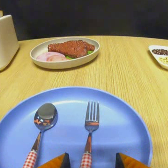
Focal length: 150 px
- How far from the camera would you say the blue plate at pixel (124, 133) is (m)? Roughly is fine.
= 0.19
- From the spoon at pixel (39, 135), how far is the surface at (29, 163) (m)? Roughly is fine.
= 0.06
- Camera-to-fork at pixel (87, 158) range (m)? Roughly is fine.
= 0.15
